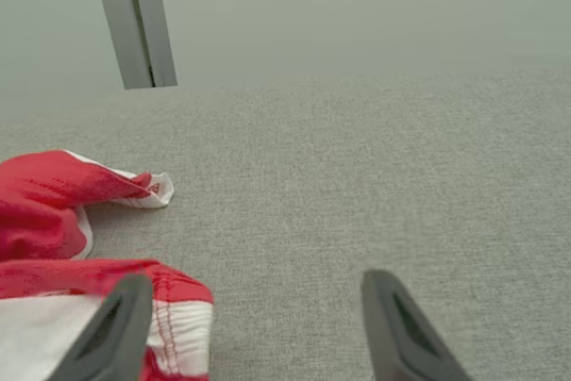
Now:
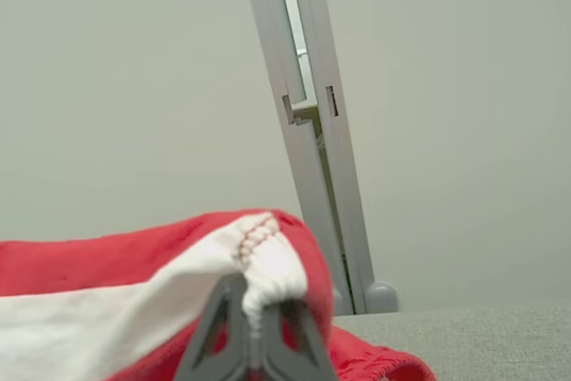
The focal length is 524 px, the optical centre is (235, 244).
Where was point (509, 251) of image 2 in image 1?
[291, 57]
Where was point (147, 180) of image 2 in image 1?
out of view
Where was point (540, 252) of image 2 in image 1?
[316, 59]
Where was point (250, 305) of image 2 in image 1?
moved
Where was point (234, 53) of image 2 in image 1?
out of view
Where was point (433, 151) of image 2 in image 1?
out of view
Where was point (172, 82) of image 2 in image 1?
out of view
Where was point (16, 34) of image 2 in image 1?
out of view
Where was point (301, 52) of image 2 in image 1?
out of view
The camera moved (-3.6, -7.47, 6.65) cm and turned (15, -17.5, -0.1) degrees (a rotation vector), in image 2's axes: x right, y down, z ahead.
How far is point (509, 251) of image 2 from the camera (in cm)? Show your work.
Match in image 1: (291, 57)
Lens distortion: small
Corrected for the turn = (291, 57) rotated by (-15, 17.5, 0.1) degrees = (456, 194)
Shift in y = 194 - 251 = -57 px
Pixels from centre = 194 - 244 = -50 px
Depth = (focal length · move down - pixels from centre · move ahead) / shift = (524 · (-7.47) - (-50) · 6.65) / (-57) = (-3914.28 - (-332.5)) / (-57) = -3581.78 / (-57) = 62.8 cm
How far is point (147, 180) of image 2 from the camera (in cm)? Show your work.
Match in image 1: out of view, so can't triangulate
Depth by eye ≈ 72.1 cm
